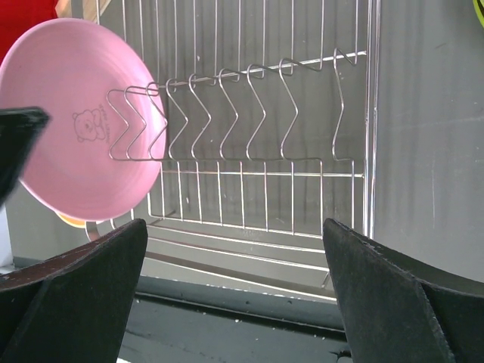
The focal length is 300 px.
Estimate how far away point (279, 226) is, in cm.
34.4
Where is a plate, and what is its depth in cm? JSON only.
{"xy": [68, 144], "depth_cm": 29.9}
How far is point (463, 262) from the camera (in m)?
0.260
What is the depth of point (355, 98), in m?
0.290
